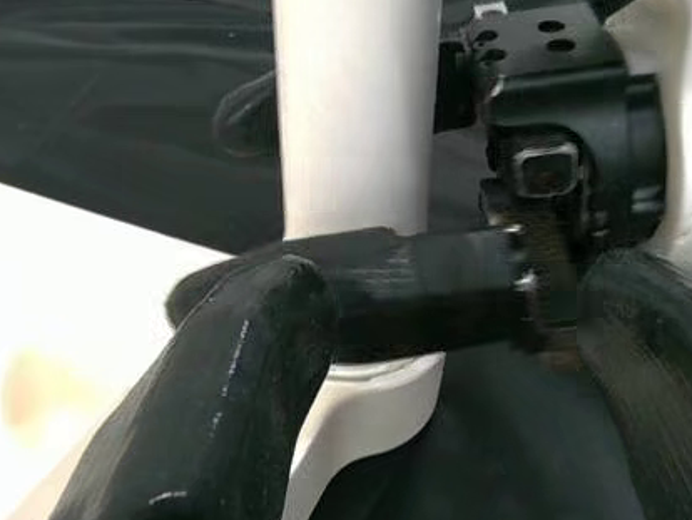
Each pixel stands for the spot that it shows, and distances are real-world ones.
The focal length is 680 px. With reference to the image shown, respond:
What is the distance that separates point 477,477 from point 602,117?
0.405ft

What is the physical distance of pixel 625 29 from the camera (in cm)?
12.7

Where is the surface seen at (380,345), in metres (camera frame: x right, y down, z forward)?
(0.006, 0.015, 0.123)

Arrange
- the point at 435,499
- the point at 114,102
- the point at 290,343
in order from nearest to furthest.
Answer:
the point at 290,343, the point at 435,499, the point at 114,102

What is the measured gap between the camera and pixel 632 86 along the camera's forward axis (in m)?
0.13

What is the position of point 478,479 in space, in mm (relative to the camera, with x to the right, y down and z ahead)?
(40, 67, 207)

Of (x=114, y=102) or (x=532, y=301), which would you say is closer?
(x=532, y=301)

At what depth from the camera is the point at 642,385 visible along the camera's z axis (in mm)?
78

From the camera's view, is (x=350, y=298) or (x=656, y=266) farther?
(x=350, y=298)

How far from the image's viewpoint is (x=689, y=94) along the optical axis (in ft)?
0.40

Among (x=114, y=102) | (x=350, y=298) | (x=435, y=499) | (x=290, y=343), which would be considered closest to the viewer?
(x=290, y=343)

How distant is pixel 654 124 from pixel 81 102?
0.34 m

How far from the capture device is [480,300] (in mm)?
120

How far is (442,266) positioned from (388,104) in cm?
4.3

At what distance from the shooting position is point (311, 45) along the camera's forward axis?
0.14m

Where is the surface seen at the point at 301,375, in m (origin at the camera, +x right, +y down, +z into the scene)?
(-0.006, 0.015, 0.088)

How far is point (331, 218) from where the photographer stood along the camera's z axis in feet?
0.54

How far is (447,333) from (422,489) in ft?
0.33

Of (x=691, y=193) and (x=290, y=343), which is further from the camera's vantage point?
(x=691, y=193)

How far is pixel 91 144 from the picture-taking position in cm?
35.4

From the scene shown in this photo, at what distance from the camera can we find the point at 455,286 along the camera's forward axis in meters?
0.12

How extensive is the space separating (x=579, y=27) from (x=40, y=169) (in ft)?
0.92

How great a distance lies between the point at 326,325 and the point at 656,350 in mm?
46
